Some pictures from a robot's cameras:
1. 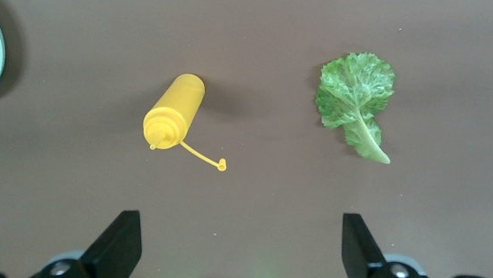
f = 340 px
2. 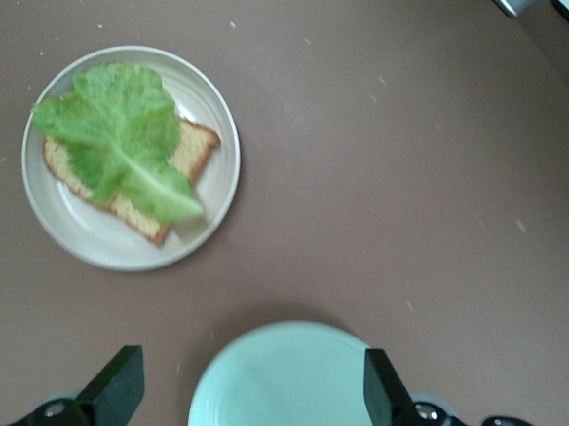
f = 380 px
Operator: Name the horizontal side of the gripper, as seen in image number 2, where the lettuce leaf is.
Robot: left
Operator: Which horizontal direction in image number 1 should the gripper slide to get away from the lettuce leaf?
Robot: left
